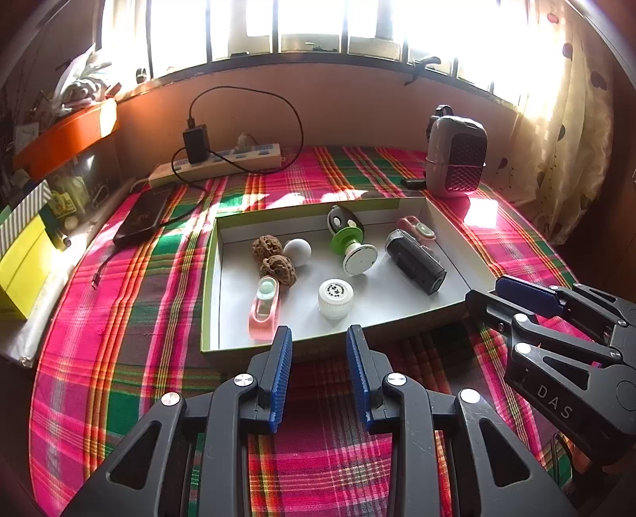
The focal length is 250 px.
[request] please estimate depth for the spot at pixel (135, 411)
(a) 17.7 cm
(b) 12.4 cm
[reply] b
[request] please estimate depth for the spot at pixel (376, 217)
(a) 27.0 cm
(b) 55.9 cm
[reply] a
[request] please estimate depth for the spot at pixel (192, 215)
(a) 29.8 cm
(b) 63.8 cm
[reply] a
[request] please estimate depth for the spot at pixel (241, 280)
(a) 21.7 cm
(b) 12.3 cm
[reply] a
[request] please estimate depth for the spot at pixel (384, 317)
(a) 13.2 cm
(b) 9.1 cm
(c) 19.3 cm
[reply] c
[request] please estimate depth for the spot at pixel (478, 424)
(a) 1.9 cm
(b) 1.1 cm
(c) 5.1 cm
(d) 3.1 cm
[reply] c
